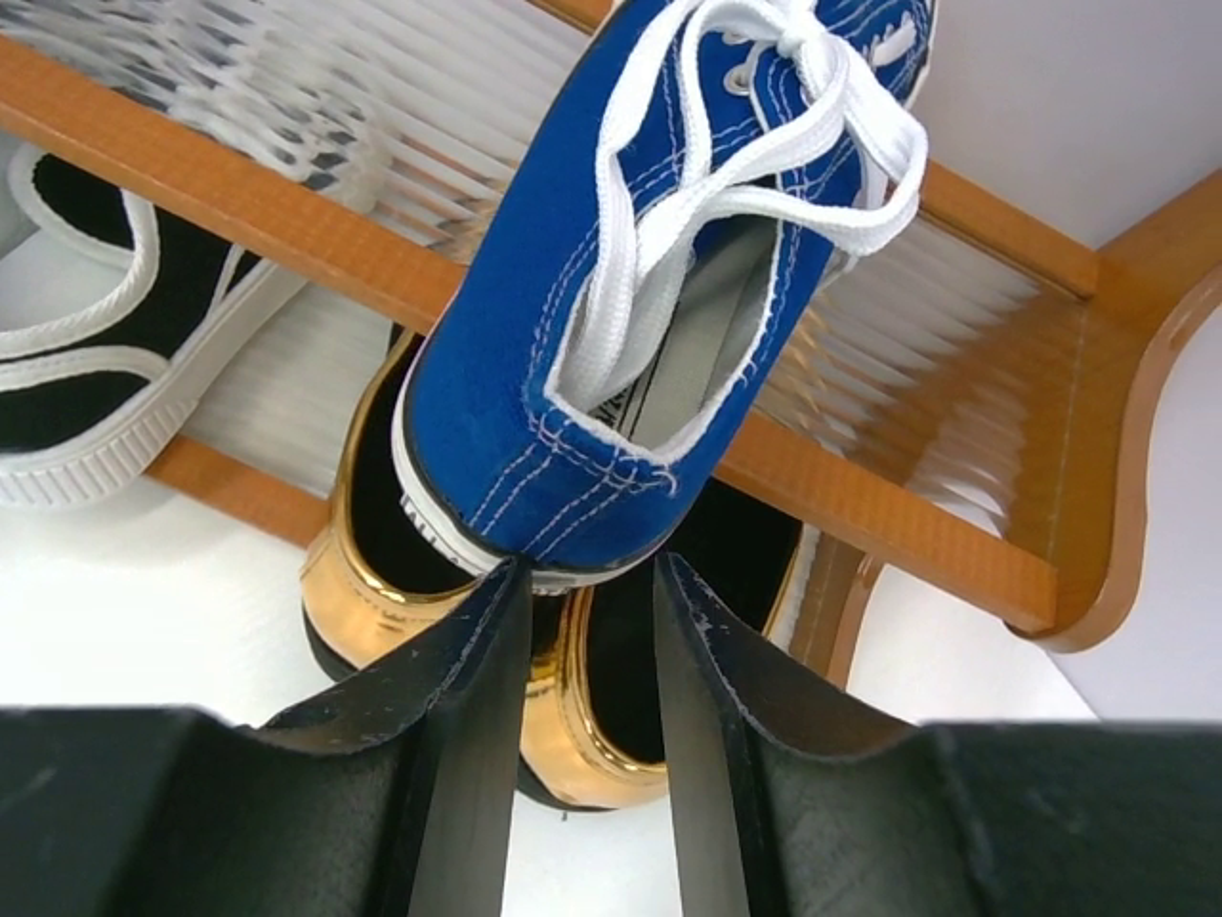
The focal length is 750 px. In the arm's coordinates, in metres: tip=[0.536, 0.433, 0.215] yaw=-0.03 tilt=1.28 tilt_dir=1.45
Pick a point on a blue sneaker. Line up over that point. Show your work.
Blue sneaker: pixel (722, 144)
Spot straight below the gripper: (592, 566)
Offset right in the picture ≈ 0.009 m
Offset up in the picture ≈ 0.067 m
Picture right, in the arm's axes = (cos(yaw), sin(yaw)) = (cos(-0.03), sin(-0.03)) = (1.000, -0.030)
Picture up, in the arm's axes = (-sin(yaw), cos(yaw)) = (0.030, 1.000)
Move = offset right × picture right + offset up × picture up = 0.009 × (1.000, -0.030) + 0.067 × (0.030, 1.000) = (0.011, 0.067) m
Target = tip + move = (0.536, 0.433) + (0.011, 0.067) = (0.547, 0.500) m
Length of the move = √(0.011² + 0.067²) = 0.068 m
Lined up before the move (within 0.02 m)? 0.068 ≥ 0.02, so no
